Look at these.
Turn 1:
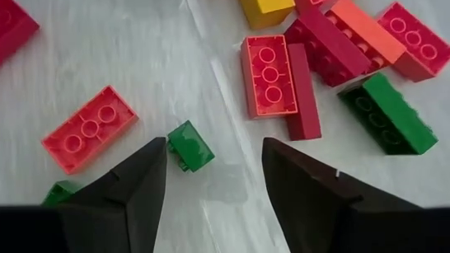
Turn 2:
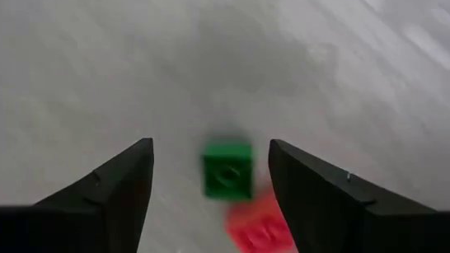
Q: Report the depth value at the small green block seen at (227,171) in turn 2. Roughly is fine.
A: 7 inches
